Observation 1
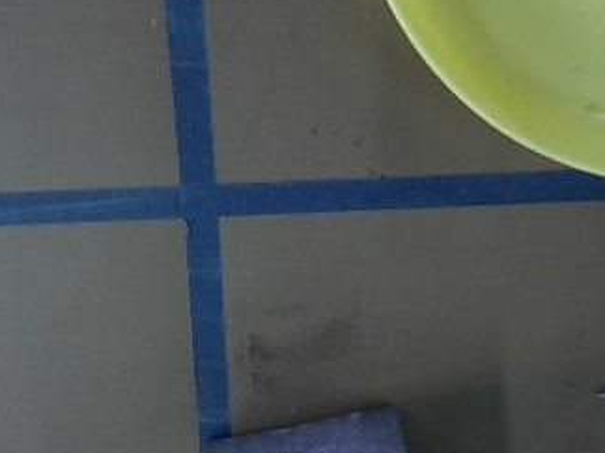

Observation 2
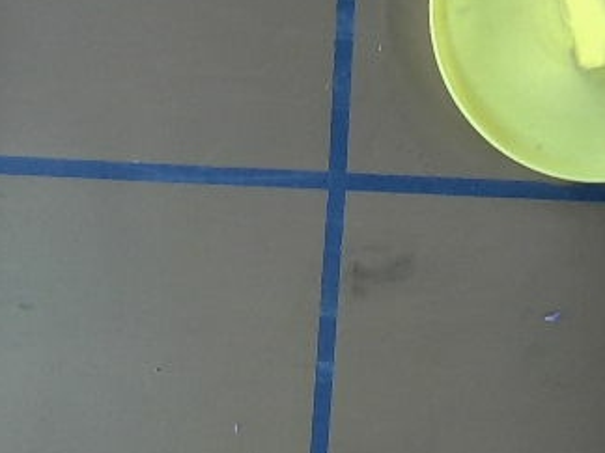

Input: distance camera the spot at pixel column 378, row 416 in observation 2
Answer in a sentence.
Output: The spot at pixel column 378, row 416 in observation 2 has a depth from the camera of 48.9 centimeters.
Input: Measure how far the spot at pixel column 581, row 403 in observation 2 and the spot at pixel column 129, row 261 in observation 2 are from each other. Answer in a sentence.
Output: Going straight from the spot at pixel column 581, row 403 in observation 2 to the spot at pixel column 129, row 261 in observation 2 covers 26.8 centimeters.
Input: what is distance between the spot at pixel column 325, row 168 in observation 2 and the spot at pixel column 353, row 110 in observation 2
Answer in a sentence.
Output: The spot at pixel column 353, row 110 in observation 2 lies at a distance from the spot at pixel column 325, row 168 in observation 2 of about 3.5 centimeters.
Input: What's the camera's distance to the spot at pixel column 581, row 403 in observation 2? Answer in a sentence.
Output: The spot at pixel column 581, row 403 in observation 2 is at a depth of 49.5 centimeters.
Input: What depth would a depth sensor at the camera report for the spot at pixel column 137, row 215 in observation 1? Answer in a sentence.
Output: The distance from the camera to the spot at pixel column 137, row 215 in observation 1 is 24.4 centimeters.
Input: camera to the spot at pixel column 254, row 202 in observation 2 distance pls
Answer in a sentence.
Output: From the lens, the spot at pixel column 254, row 202 in observation 2 is about 47.0 centimeters away.
